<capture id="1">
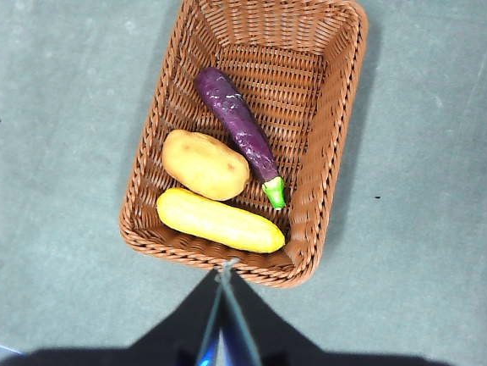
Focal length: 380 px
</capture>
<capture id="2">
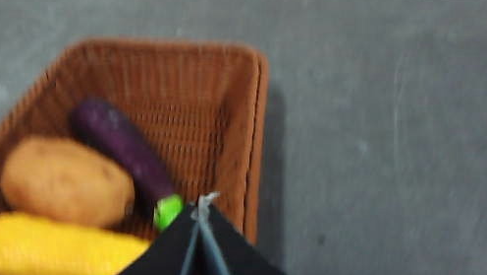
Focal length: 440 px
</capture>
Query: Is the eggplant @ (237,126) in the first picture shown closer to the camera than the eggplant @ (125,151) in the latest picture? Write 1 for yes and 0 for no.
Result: 0
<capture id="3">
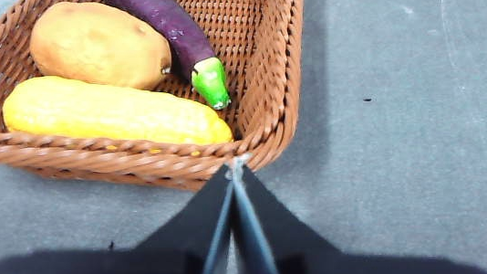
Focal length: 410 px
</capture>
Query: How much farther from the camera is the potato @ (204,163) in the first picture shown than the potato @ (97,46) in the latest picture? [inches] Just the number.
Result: 4.7
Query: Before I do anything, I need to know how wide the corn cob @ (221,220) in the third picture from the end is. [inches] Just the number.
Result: 1.5
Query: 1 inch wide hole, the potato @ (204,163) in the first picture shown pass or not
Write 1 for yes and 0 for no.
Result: 0
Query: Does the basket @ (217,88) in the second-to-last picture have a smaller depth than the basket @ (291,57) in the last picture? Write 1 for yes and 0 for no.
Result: 0
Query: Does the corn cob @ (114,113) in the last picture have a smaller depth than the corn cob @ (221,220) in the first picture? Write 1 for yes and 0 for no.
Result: 1
